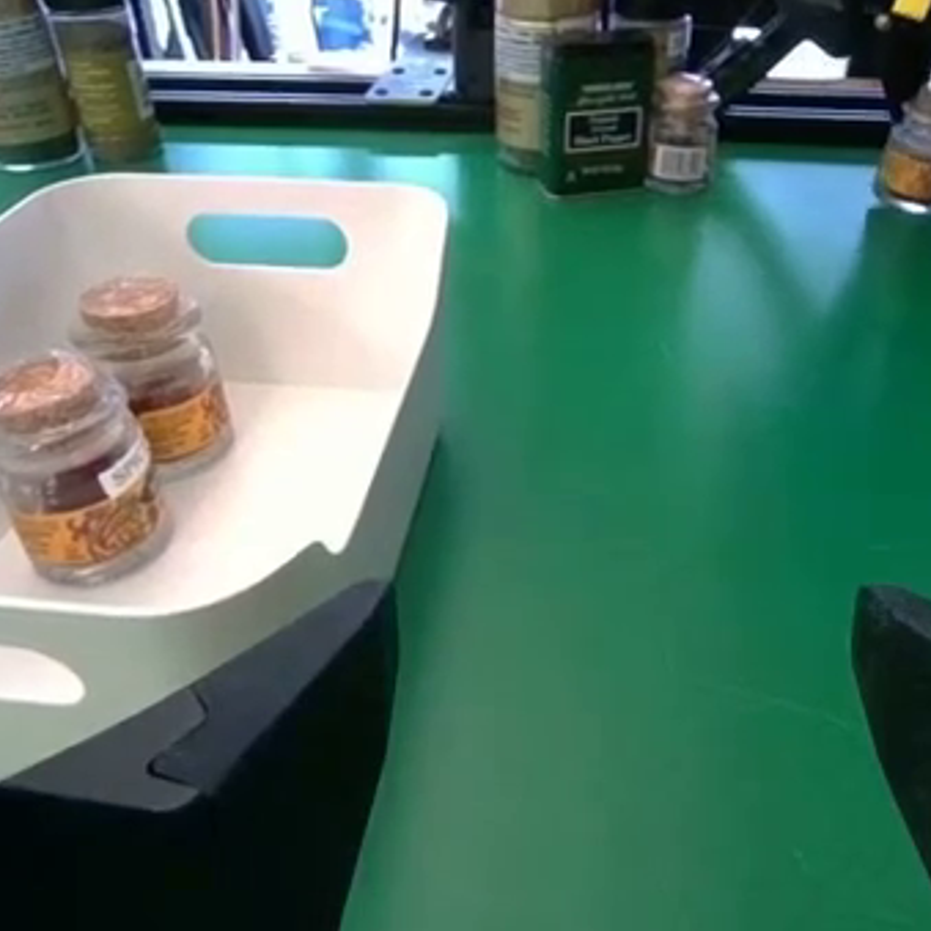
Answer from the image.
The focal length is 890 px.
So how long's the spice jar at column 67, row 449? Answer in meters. 0.064
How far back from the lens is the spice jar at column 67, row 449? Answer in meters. 0.232
